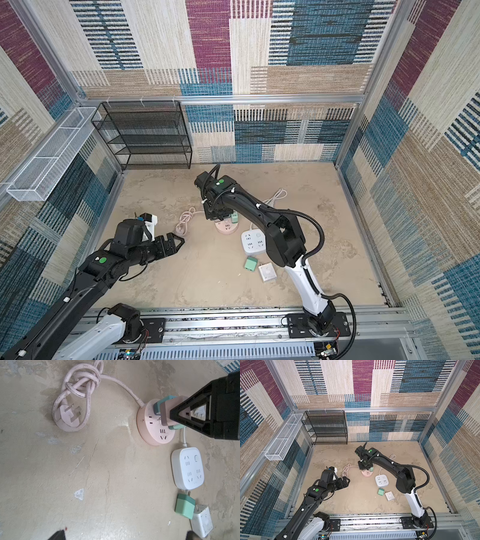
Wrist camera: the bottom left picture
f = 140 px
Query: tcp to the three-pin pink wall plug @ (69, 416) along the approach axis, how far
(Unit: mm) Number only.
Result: 139
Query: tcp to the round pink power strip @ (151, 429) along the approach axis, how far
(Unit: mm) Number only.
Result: 214
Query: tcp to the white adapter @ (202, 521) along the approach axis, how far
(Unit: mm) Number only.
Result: 159
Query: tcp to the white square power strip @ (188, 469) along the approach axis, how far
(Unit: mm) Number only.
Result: 217
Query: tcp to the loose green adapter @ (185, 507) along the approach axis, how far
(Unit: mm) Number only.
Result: 164
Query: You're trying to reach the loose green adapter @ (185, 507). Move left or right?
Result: right
